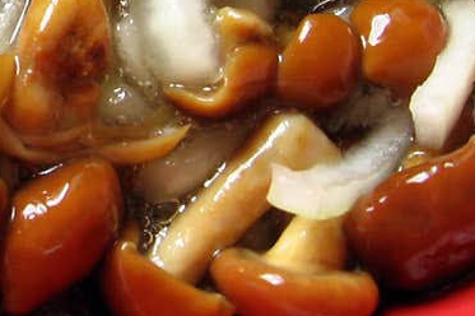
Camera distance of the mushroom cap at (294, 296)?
22.2 centimetres.
